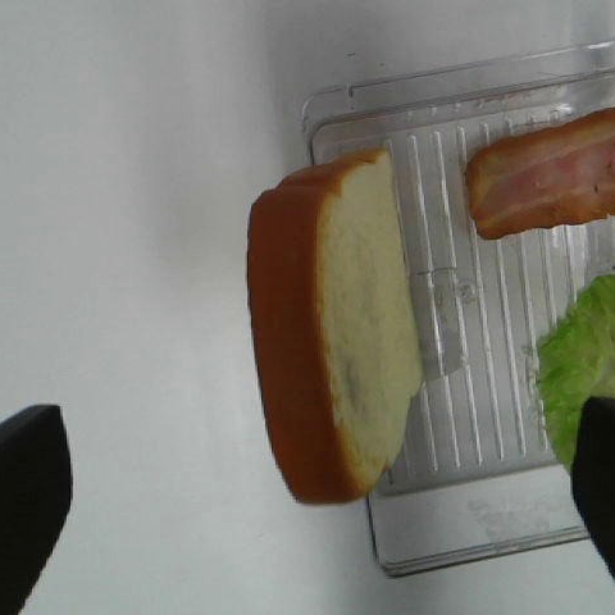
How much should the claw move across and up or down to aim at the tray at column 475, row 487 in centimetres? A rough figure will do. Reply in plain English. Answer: The alignment correction needed for the tray at column 475, row 487 in the tool frame is 8 centimetres right and 14 centimetres down.
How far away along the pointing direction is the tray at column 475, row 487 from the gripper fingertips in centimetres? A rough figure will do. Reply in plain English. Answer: Counting only the direction the gripper points, the tray at column 475, row 487 is ahead of the jaw tips by 16 centimetres.
